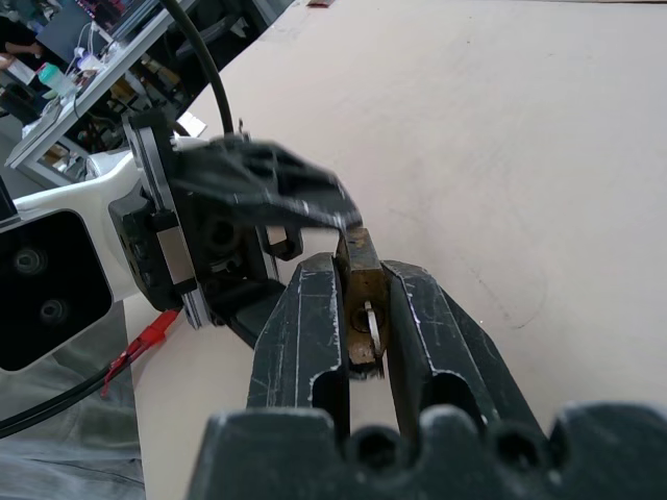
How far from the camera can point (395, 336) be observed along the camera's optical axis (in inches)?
3.14

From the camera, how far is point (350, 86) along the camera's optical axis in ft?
1.163

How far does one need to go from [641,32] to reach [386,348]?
236 mm

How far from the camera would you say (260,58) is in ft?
1.806

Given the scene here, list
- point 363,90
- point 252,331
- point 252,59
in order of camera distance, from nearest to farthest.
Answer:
point 252,331 → point 363,90 → point 252,59

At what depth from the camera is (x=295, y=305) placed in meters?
0.074

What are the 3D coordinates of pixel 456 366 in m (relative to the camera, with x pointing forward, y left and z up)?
(0.063, -0.019, -0.018)

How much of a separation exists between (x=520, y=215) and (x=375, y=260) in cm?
12.8

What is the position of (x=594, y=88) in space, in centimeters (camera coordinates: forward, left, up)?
(20.9, -13.6, 8.3)

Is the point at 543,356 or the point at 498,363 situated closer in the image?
the point at 498,363

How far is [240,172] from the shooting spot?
129 millimetres

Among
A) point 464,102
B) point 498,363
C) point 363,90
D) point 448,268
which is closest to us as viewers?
point 498,363

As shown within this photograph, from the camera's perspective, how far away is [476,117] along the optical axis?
0.804ft

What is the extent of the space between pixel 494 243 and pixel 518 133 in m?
0.071

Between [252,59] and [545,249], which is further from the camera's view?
[252,59]

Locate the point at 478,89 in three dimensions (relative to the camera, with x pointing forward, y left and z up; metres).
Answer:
(0.259, -0.094, 0.101)

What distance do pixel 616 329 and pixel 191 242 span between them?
0.154 metres

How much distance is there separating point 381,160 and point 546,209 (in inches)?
4.46

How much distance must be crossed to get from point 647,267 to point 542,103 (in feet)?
0.370

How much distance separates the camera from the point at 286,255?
169mm

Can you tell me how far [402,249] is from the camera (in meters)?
0.217

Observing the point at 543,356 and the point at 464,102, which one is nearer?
the point at 543,356

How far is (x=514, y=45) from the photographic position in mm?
266
